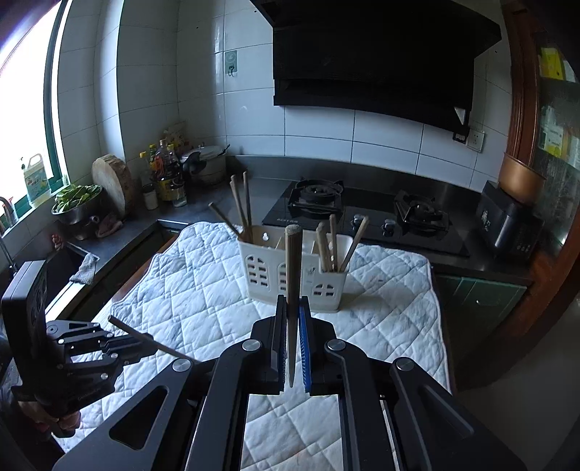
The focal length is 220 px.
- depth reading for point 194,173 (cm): 88.5
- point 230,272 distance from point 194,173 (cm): 60.3
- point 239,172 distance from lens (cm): 113.1
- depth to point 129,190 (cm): 71.4
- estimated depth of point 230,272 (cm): 51.4
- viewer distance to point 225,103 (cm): 94.9
